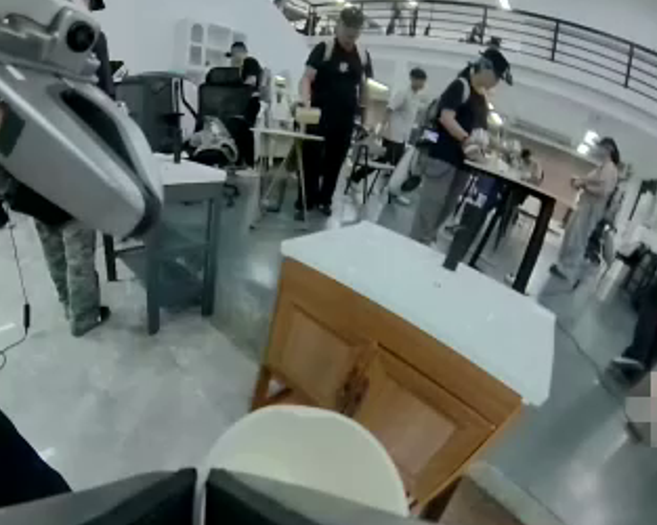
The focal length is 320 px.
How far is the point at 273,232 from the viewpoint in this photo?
2372 millimetres

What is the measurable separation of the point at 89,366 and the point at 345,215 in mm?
2582

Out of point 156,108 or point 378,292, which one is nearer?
point 378,292

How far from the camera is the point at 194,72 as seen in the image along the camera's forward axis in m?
3.535

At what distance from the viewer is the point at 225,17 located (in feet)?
12.084

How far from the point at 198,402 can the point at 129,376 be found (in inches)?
13.11

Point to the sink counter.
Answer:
[433, 303]

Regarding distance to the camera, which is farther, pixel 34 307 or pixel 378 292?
pixel 34 307

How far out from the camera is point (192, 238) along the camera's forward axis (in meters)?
1.497

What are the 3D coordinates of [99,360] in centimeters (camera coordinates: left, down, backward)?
(98.7, 42.4, -109.5)

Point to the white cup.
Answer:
(297, 454)

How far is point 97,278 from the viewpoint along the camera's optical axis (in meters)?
1.196

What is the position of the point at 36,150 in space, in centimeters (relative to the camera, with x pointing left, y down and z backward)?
(11.4, -5.4, -9.2)

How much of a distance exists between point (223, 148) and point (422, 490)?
245.7 centimetres

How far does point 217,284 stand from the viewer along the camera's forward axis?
1.626 meters

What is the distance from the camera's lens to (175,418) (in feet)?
3.279

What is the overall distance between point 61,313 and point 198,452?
1.107 metres

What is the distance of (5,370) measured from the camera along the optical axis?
0.826 m
